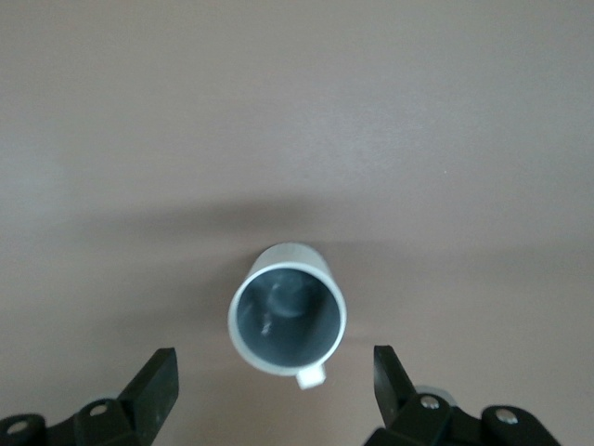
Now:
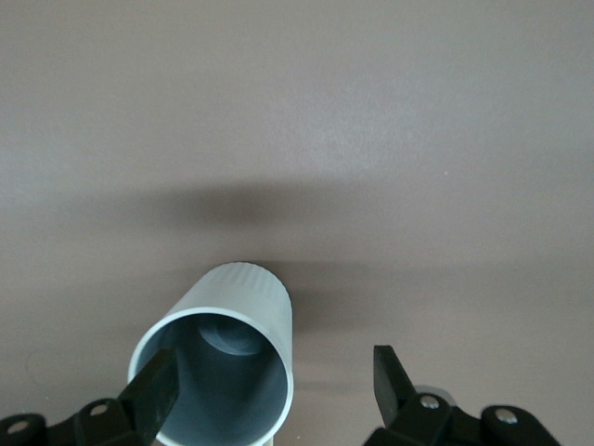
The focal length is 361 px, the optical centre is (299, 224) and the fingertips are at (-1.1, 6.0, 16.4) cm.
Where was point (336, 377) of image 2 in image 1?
[363, 332]
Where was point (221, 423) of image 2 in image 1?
[286, 356]
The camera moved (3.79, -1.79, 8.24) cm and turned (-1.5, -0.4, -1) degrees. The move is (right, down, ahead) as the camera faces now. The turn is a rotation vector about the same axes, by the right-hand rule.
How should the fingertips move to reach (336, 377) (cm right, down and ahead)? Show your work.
In image 1: (363, 332)
Lens distortion: small
Corrected for the turn = (363, 332) rotated by (1.5, 0.4, 1) degrees = (363, 323)
Disparity in y = 323 - 377 = -54 px
Pixels from centre = 323 - 224 = 99 px
Depth = (focal length * move down - pixels from centre * move ahead) / disparity = (361 * (-1.79) - 99 * 8.24) / (-54) = (-646.19 - 815.76) / (-54) = -1461.95 / (-54) = 27.1 cm
Right of the camera ~ 2.8 cm
Down from the camera ~ 11.6 cm
Offset = (right, down, depth) - fingertips = (2.8, 11.6, 27.1) - (-1.1, 6.0, 16.4) = (3.9, 5.6, 10.7) cm
Between the fingers? no
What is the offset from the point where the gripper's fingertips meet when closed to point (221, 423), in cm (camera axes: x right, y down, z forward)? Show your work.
In image 1: (286, 356)
Lens distortion: small
Corrected for the turn = (286, 356) rotated by (1.5, 0.4, 1) degrees = (286, 345)
Disparity in y = 345 - 423 = -78 px
Pixels from centre = 345 - 224 = 121 px
Depth = (focal length * move down - pixels from centre * move ahead) / disparity = (361 * (-1.79) - 121 * 8.24) / (-78) = (-646.19 - 997.04) / (-78) = -1643.23 / (-78) = 21.1 cm
Right of the camera = (x - centre x) * depth / focal length = (221 - 299) * 21.1 / 361 = -4.6 cm
Down from the camera = (y - centre y) * depth / focal length = (423 - 224) * 21.1 / 361 = 11.6 cm
Offset = (right, down, depth) - fingertips = (-4.6, 11.6, 21.1) - (-1.1, 6.0, 16.4) = (-3.5, 5.6, 4.7) cm
Between the fingers? no
